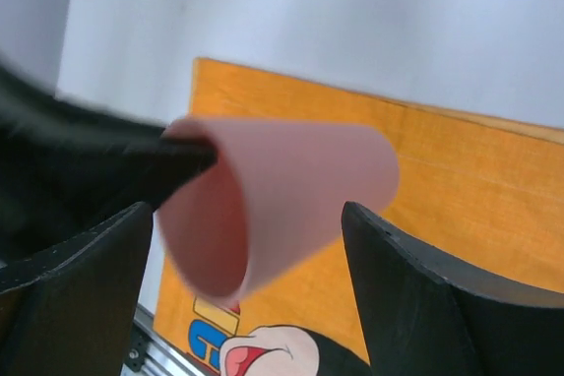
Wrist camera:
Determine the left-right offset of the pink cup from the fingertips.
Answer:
My estimate is 0.6 cm to the right.
